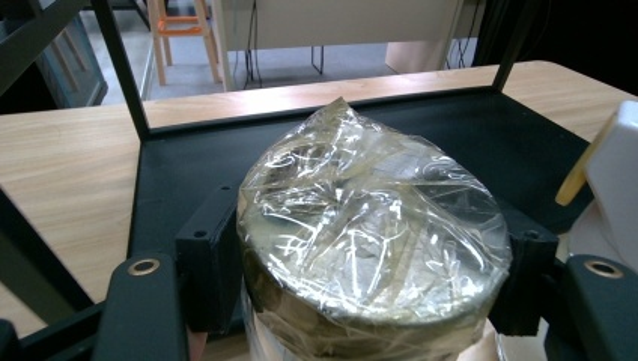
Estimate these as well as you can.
How far away from the viewer does the black two-tier rack seen at (187,161) sit (meters)? Digits only.
Answer: 0.256
I want to know how far the orange stool seen at (181,30) is from the black two-tier rack seen at (187,161). I need it in meters. Digits only.
Answer: 1.829
Are the camera and the orange stool seen at (181,30) separated by more than 3 m?
Answer: No
Give the depth of pixel (471,167) relative to the camera. I need it in meters. Digits only.
Answer: 0.267
